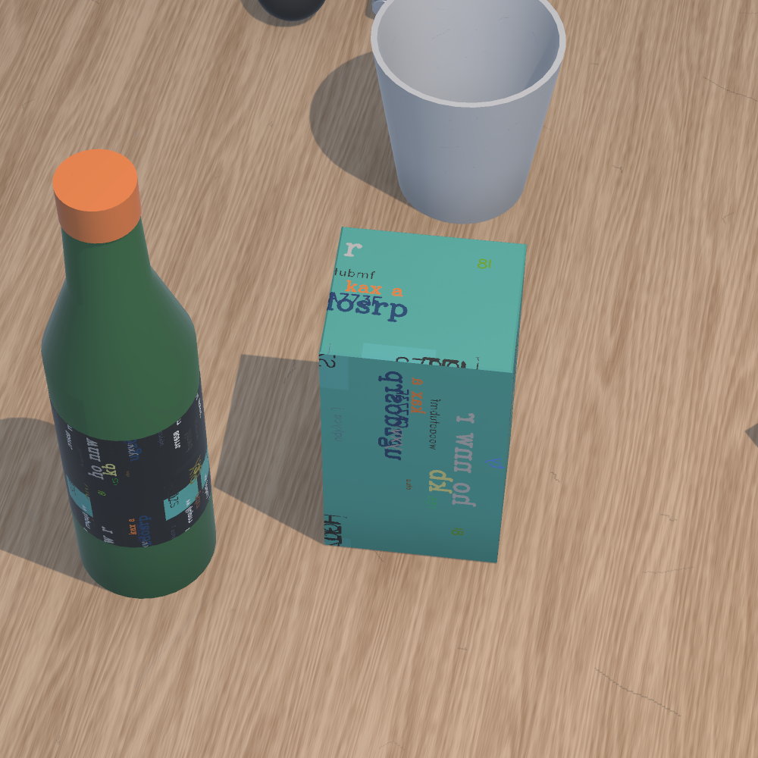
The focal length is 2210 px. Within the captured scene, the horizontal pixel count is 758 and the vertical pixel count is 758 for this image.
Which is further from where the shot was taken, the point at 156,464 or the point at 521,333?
the point at 521,333

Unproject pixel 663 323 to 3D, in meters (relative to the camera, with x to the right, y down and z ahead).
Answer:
(0.134, -0.026, 1.042)

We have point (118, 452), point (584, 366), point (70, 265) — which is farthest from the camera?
point (584, 366)

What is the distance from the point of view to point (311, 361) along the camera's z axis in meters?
1.03

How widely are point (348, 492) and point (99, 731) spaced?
5.60 inches

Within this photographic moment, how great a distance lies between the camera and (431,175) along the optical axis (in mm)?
1050

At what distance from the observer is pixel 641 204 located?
1.09 metres

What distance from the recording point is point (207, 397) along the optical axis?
101.5 cm

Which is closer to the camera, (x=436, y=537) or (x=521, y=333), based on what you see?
(x=436, y=537)

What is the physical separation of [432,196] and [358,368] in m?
0.22

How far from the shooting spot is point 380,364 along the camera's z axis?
2.817 ft

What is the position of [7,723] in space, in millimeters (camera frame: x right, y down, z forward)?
(-153, 142, 912)

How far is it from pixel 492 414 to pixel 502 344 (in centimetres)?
3.1

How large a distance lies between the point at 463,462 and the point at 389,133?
219 millimetres

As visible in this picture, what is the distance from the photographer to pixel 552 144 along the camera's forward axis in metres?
1.11

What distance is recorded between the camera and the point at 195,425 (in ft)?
2.89

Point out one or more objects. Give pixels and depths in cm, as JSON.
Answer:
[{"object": "cup", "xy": [471, 65], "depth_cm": 108.6}]

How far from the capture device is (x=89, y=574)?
37.60 inches
